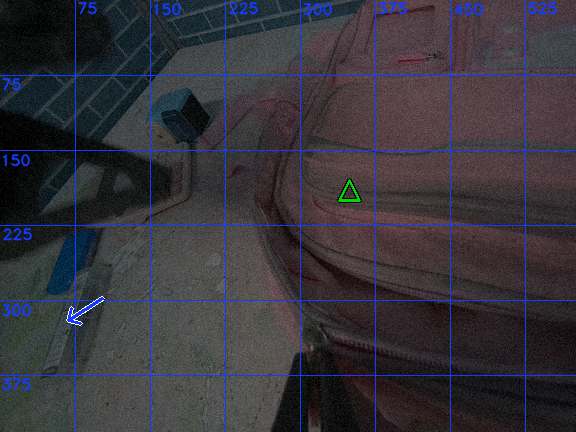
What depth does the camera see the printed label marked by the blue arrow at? 305 millimetres
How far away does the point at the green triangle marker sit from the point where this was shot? 151 millimetres
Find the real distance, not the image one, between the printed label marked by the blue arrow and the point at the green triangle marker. 358 millimetres
